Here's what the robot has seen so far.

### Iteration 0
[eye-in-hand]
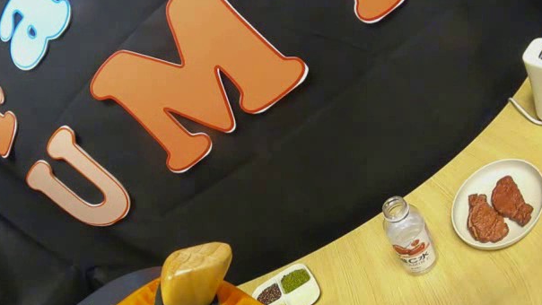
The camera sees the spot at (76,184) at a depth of 61 centimetres.
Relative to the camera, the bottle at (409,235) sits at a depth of 37 centimetres.

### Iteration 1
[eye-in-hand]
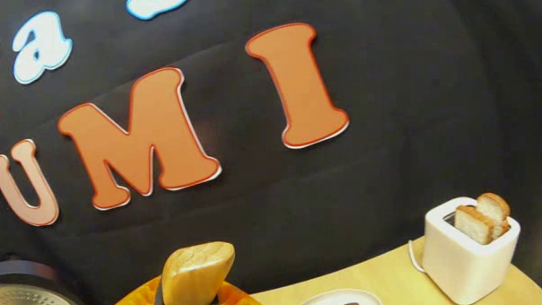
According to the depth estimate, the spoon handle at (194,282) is 11 centimetres from the camera.
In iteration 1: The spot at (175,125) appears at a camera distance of 63 centimetres.
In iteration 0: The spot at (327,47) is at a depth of 52 centimetres.
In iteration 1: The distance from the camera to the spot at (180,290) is 10 centimetres.
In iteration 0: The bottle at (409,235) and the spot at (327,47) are 39 centimetres apart.
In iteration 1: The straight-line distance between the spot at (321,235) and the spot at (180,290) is 66 centimetres.
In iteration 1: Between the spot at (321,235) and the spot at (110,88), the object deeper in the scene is the spot at (321,235).
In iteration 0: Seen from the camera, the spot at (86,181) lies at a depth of 60 centimetres.
